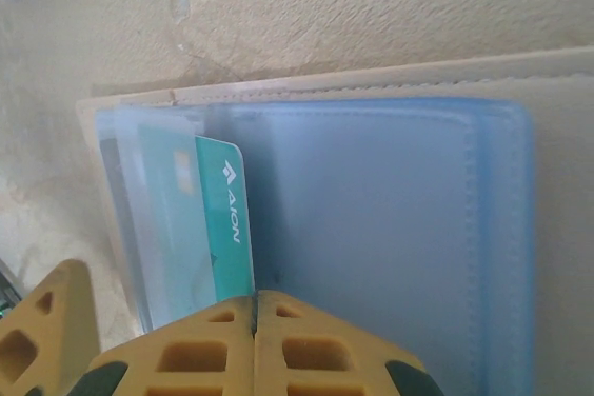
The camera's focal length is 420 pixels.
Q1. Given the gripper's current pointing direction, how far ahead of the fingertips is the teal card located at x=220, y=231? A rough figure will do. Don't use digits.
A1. Two centimetres

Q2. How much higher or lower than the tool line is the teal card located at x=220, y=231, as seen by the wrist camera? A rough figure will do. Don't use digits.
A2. One centimetre up

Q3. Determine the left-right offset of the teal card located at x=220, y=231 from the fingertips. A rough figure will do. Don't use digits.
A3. One centimetre to the left

